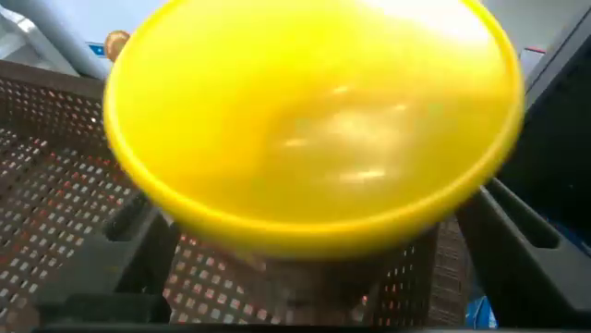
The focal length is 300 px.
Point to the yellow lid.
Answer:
(314, 120)

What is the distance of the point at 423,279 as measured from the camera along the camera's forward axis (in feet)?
0.543

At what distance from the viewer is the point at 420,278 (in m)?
0.168

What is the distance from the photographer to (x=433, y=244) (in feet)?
0.556

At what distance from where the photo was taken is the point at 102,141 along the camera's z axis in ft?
0.978

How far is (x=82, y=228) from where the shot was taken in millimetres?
276
